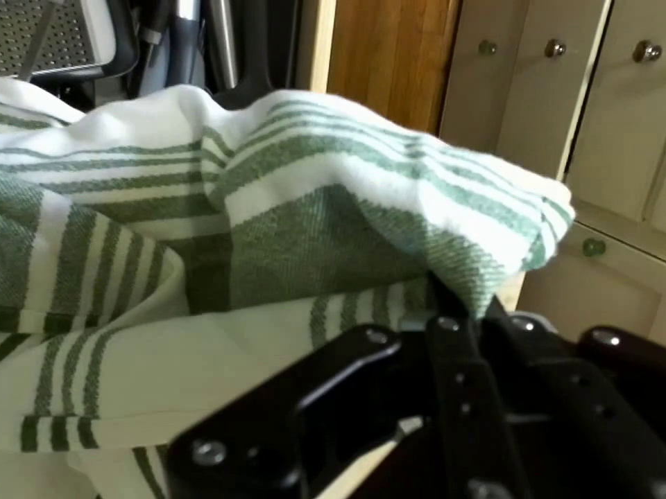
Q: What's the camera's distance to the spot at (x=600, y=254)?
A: 30.7 inches
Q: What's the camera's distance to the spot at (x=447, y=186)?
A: 5.9 inches
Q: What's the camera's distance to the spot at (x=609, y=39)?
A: 29.8 inches
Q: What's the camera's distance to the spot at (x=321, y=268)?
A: 6.4 inches
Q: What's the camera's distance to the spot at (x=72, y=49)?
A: 13.3 inches
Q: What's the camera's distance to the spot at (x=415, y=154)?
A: 6.2 inches
